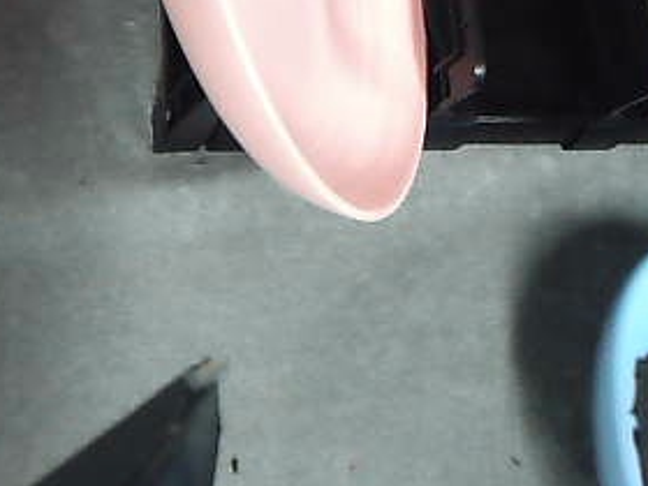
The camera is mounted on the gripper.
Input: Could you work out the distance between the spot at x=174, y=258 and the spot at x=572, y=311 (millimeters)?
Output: Around 167 mm, point to point.
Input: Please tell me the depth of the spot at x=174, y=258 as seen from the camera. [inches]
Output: The depth is 15.1 in.
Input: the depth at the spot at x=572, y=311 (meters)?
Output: 0.437 m from the camera.
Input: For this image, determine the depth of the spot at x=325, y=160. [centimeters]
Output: About 32.0 cm.
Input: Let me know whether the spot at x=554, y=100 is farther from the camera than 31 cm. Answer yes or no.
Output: Yes
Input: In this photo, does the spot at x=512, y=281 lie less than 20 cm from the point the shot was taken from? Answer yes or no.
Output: No
